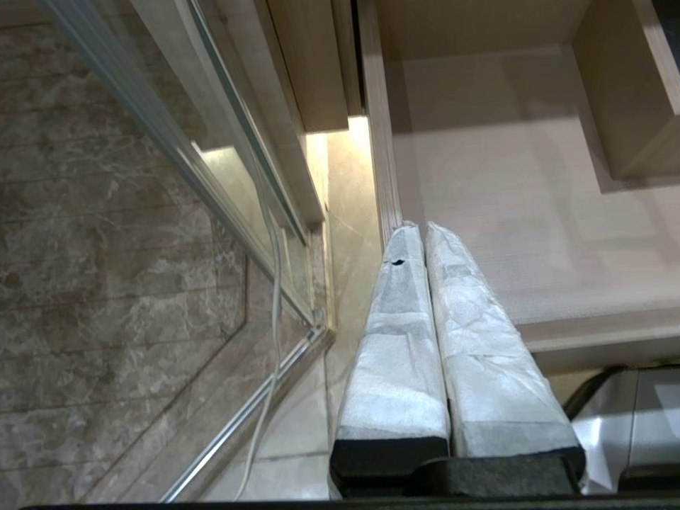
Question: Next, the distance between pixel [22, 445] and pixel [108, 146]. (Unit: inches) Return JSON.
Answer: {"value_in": 20}

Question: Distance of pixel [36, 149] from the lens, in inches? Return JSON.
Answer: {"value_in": 34}

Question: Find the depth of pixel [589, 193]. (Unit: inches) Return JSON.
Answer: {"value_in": 19}

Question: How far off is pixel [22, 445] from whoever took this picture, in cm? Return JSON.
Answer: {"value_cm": 68}

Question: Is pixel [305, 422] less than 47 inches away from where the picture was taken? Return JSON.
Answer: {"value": true}

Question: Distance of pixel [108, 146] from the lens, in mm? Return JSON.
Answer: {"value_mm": 864}

